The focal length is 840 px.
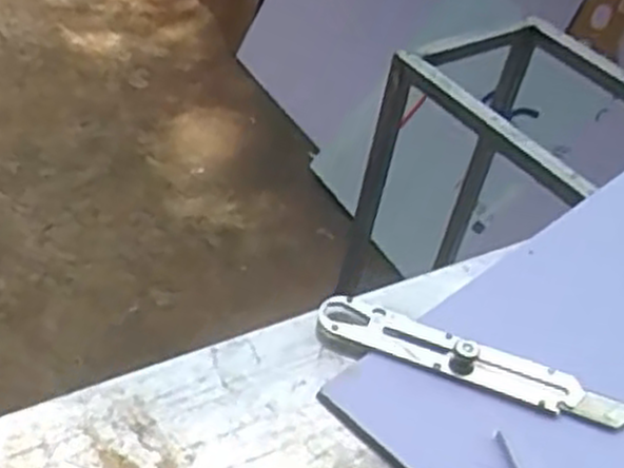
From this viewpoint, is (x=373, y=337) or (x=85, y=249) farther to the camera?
(x=85, y=249)

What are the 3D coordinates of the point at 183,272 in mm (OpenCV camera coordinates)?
(-239, 70, 1525)

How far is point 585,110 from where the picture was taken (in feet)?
3.478

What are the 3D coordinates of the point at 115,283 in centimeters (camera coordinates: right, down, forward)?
(-35.9, 8.8, 148.7)

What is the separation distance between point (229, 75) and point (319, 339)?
5.046 ft

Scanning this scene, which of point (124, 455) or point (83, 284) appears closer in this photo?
point (124, 455)

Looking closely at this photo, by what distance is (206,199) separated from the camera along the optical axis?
1648mm

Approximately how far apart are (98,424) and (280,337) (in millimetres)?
110

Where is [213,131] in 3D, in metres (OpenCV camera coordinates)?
(-0.214, -0.214, 1.776)

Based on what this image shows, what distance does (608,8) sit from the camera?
1.365 m

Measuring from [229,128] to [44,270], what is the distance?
1.721 feet

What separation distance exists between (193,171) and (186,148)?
0.244 ft

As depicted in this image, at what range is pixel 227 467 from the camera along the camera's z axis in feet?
1.280

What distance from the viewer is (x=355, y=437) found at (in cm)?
40.9

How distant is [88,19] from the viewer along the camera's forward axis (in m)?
2.070

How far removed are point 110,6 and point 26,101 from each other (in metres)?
0.442

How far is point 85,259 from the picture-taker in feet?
4.946

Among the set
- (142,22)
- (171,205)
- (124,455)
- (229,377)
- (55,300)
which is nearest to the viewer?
(124,455)

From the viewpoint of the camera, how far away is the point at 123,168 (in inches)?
66.22

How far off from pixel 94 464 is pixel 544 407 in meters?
0.219

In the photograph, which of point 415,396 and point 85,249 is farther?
point 85,249

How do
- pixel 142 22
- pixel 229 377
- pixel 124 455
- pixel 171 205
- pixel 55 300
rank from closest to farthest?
pixel 124 455
pixel 229 377
pixel 55 300
pixel 171 205
pixel 142 22

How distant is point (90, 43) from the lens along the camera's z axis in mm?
1965
